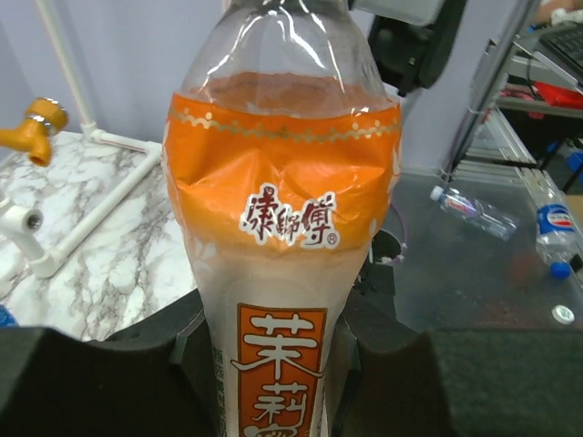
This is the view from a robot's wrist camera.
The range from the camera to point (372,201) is 79 millimetres.
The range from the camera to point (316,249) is 76 millimetres.
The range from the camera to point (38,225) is 511 millimetres.
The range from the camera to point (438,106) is 803 millimetres.
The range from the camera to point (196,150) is 76 millimetres.
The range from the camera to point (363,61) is 82 millimetres.
